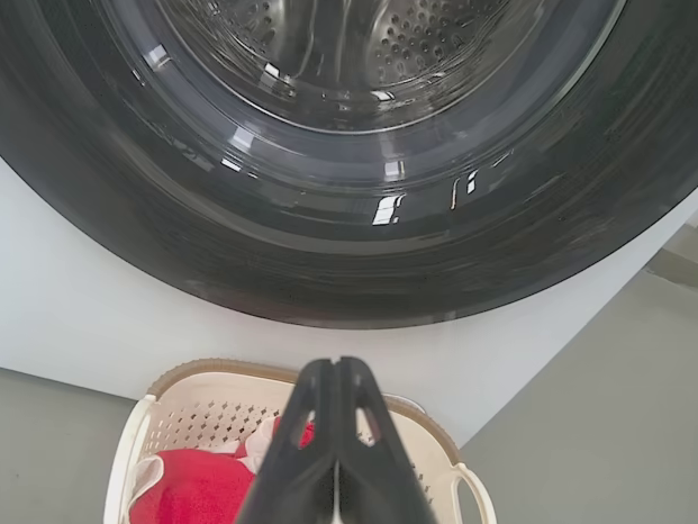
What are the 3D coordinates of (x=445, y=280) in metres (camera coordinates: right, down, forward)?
(0.072, 0.014, 0.414)

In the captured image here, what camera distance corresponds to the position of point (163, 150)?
1.230 ft

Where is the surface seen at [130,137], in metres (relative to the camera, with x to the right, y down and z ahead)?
(-0.146, -0.083, 0.365)

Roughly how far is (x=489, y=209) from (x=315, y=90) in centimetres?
15.6

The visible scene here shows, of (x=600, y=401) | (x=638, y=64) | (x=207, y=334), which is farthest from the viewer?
(x=600, y=401)

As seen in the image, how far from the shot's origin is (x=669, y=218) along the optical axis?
420 millimetres

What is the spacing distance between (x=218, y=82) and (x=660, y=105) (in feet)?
0.956

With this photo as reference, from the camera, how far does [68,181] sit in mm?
374

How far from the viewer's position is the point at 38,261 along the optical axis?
0.454m

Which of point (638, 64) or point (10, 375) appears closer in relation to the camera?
point (638, 64)

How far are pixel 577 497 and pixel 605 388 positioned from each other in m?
0.279

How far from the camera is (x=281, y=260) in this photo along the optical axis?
0.412 m

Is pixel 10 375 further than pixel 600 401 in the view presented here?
No

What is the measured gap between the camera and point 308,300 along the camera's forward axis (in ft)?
1.405

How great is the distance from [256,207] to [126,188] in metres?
0.091

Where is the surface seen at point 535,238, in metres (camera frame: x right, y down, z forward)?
(0.130, -0.016, 0.390)

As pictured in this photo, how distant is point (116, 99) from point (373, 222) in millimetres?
192

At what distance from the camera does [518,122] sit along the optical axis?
0.384 m

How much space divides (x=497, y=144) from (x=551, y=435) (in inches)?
23.30

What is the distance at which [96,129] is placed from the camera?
1.170 ft

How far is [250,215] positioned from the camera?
39.8 centimetres

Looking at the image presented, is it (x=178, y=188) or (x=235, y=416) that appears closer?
(x=178, y=188)

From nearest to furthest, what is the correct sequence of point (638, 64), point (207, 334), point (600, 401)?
point (638, 64)
point (207, 334)
point (600, 401)
